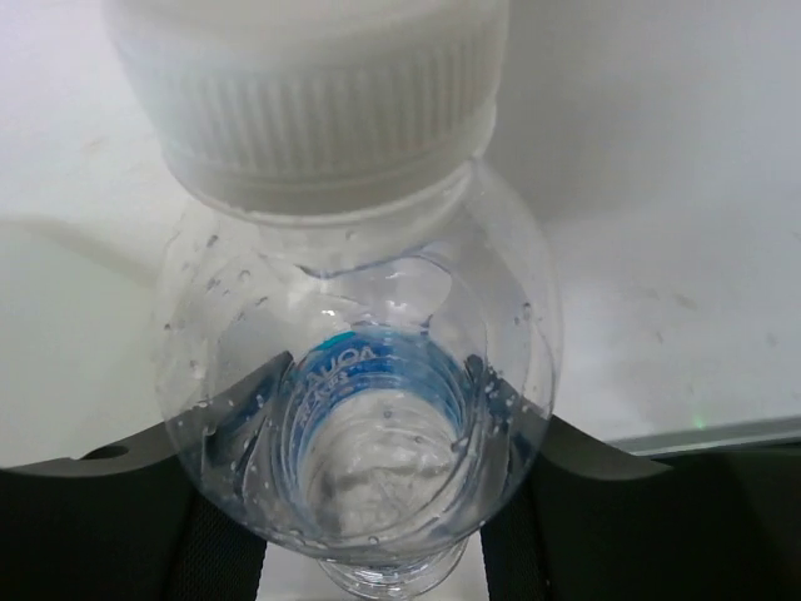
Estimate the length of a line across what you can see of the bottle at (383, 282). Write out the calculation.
True span ≈ 18.0 cm
Edge pixels: (154, 313), (549, 260)
Span in the image = √((549 - 154)² + (313 - 260)²) = 399 px
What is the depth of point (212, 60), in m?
0.129
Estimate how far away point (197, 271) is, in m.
0.202
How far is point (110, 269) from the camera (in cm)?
21.0
